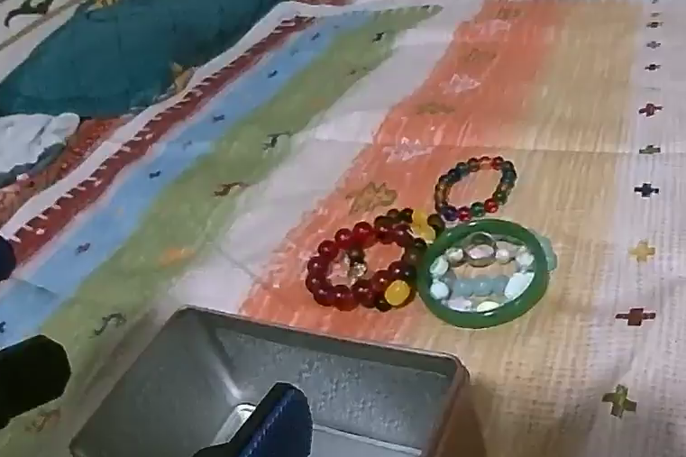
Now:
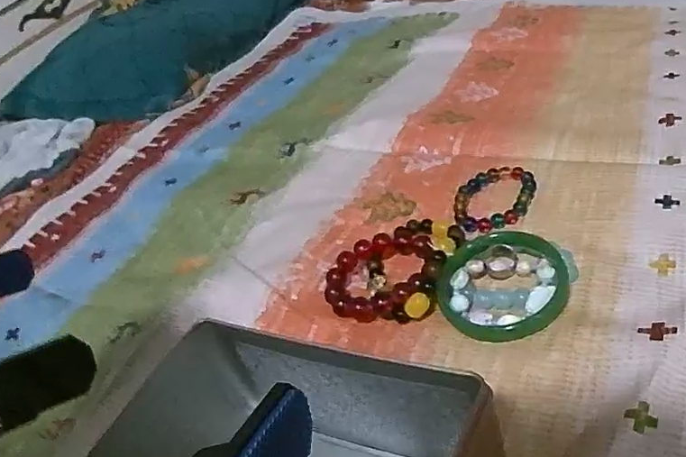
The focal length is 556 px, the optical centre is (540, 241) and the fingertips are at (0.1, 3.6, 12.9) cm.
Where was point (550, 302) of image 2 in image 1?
[529, 289]
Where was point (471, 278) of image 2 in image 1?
[450, 266]
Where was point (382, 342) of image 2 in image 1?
[363, 331]
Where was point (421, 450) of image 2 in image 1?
[400, 435]
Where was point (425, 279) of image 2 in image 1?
[405, 267]
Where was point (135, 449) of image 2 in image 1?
[121, 437]
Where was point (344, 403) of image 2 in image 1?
[325, 389]
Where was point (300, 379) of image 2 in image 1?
[285, 369]
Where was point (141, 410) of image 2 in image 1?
[126, 397]
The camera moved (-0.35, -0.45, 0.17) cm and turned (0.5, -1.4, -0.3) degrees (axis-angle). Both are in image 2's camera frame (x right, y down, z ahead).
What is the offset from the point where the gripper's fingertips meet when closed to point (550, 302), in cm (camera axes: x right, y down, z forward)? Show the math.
In image 1: (529, 289)
Lens distortion: small
Without the rotation = (529, 289) rotated by (-0.5, 1.4, 0.3) degrees = (542, 294)
Parallax in x = 542 - 550 = -8 px, too small to triangulate
Depth by eye ≈ 29.4 cm
Right of the camera = (x - centre x) · depth / focal length = (550 - 540) · 29.4 / 556 = 0.5 cm
Down from the camera = (y - centre y) · depth / focal length = (302 - 241) · 29.4 / 556 = 3.2 cm
Offset = (right, down, depth) - fingertips = (0.5, 3.2, 29.4) - (0.1, 3.6, 12.9) = (0.4, -0.4, 16.5) cm
Between the fingers? no
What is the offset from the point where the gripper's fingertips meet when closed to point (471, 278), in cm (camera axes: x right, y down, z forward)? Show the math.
In image 1: (450, 266)
Lens distortion: small
Without the rotation = (450, 266) rotated by (-0.5, 1.4, 0.3) degrees = (464, 270)
Parallax in y = 270 - 278 = -8 px, too small to triangulate
Depth by eye ≈ 32.4 cm
Right of the camera = (x - centre x) · depth / focal length = (471 - 540) · 32.4 / 556 = -4.0 cm
Down from the camera = (y - centre y) · depth / focal length = (278 - 241) · 32.4 / 556 = 2.2 cm
Offset = (right, down, depth) - fingertips = (-4.0, 2.2, 32.4) - (0.1, 3.6, 12.9) = (-4.1, -1.4, 19.5) cm
Between the fingers? no
